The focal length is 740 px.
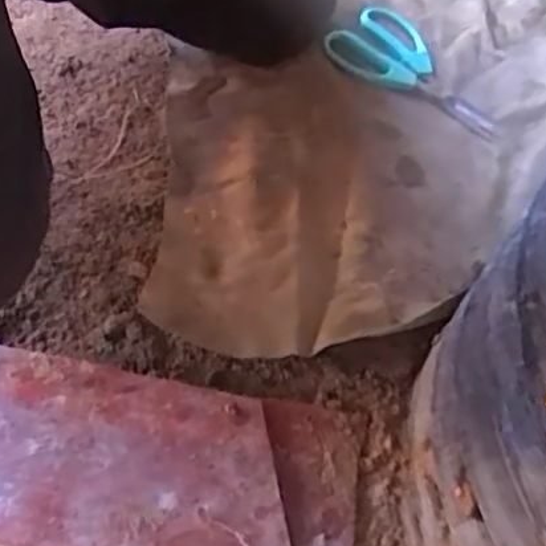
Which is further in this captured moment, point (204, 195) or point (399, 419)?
point (204, 195)

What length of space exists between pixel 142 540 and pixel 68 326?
0.519 ft

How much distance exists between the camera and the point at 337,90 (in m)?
0.66

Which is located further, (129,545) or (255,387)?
(255,387)

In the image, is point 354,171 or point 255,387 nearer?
point 255,387

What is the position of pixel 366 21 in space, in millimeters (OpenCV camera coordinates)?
(91, -248, 725)

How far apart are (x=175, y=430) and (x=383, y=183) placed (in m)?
0.27

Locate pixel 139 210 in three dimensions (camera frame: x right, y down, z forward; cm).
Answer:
(-10.7, -5.1, 58.6)

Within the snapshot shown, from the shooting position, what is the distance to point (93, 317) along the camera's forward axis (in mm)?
522

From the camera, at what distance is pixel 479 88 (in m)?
0.71

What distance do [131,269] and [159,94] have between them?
188 mm

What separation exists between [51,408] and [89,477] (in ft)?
0.17

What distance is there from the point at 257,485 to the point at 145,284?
0.518 feet

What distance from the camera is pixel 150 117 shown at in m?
0.63

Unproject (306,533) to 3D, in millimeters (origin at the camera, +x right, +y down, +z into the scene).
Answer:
(19, 156, 458)

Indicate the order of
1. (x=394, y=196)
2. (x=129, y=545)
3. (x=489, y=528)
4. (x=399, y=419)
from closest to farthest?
(x=489, y=528), (x=129, y=545), (x=399, y=419), (x=394, y=196)

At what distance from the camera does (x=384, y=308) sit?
0.54m

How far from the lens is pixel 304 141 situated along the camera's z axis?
2.073 ft

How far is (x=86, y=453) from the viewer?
457 mm

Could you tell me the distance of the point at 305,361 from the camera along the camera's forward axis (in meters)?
0.52

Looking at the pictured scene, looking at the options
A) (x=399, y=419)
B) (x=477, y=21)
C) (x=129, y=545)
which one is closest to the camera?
(x=129, y=545)

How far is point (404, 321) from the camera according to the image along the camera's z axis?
21.29 inches

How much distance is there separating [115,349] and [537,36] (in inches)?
21.27
